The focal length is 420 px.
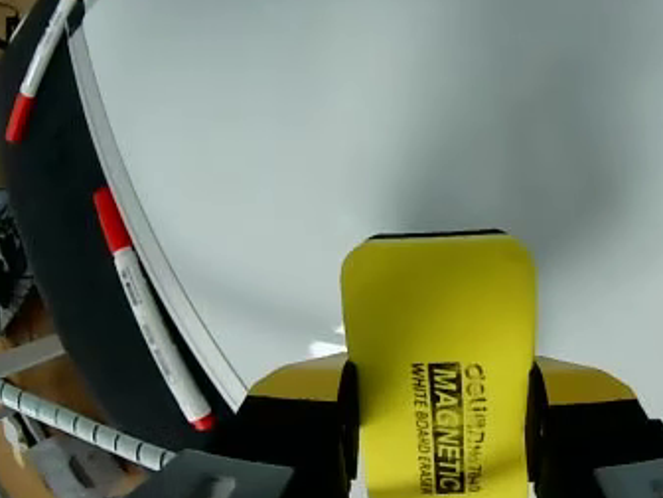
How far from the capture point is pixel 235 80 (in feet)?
0.629

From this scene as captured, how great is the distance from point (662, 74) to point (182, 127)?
0.792ft

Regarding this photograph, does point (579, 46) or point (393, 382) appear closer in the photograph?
point (393, 382)

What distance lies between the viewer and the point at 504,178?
0.534 feet

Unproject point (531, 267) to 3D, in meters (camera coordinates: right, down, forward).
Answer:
(0.045, 0.005, 0.088)

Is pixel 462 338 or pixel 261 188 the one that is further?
pixel 261 188

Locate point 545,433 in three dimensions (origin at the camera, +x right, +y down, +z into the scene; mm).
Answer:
(39, 38, 68)

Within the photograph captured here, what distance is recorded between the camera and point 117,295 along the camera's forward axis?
23.1cm

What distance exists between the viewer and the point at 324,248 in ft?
0.617

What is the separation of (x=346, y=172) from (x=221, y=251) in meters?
0.074

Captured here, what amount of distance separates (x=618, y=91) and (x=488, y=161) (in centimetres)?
7.1

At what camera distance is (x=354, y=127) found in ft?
0.584

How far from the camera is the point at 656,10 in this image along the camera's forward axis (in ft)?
0.424

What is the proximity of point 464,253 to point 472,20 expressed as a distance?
0.126 m

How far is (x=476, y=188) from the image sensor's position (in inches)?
6.55

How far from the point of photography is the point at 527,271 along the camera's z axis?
8.8cm

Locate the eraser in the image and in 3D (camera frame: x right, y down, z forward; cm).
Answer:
(437, 313), at (2.3, 1.5, 9.2)

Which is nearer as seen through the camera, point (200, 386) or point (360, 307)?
point (360, 307)
